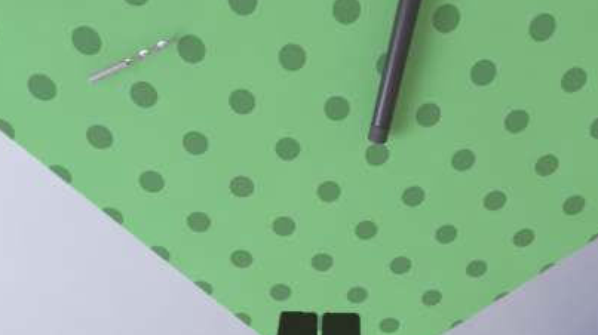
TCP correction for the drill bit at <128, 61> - 0.125 m left, 0.012 m up
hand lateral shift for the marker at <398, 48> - 0.039 m right
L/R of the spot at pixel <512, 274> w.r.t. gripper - Right
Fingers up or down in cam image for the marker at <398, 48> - Up
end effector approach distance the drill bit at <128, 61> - 0.207 m
